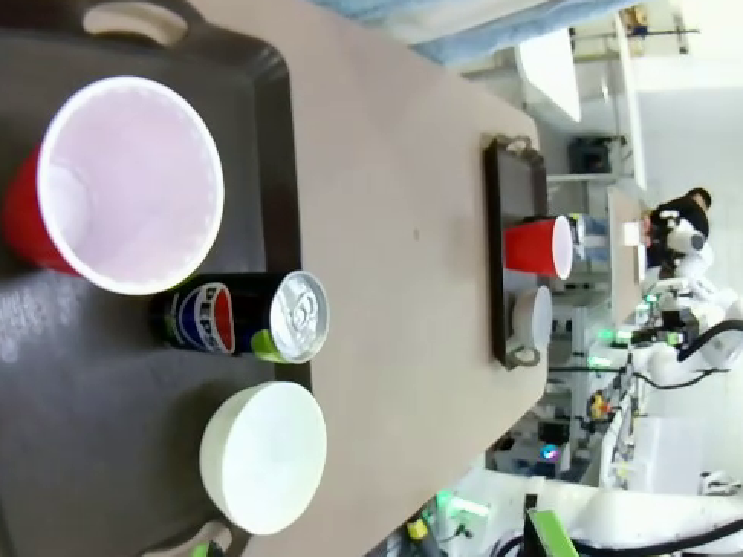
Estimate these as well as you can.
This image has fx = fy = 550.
Input: Does the can have a width larger than 66 mm?
(A) No
(B) Yes
Output: (A)
Input: Checking: how far is the can from my camera right now?
(A) 302 mm
(B) 158 mm
Output: (A)
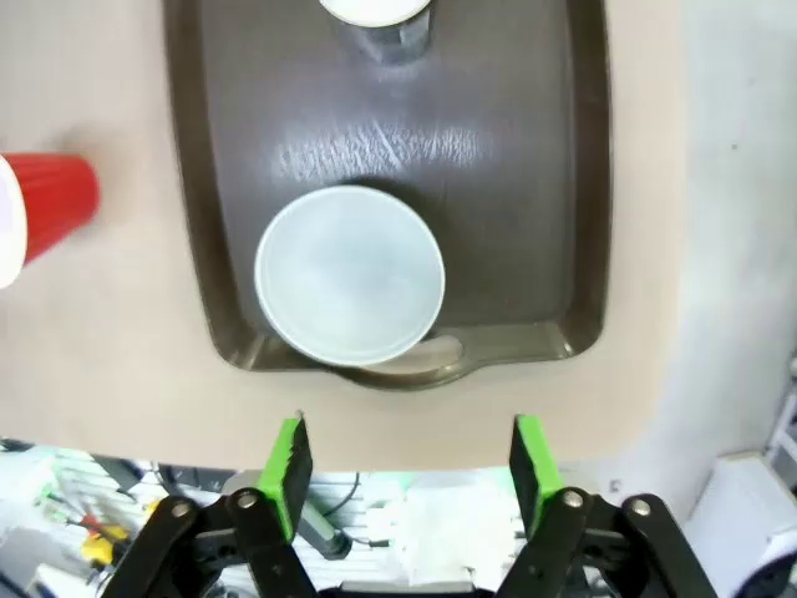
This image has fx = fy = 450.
Input: Does the white bowl at (350, 274) have a width larger than 49 mm?
(A) Yes
(B) No
Output: (A)
Input: Checking: how far is the red cup from my camera right now?
(A) 374 mm
(B) 240 mm
Output: (B)
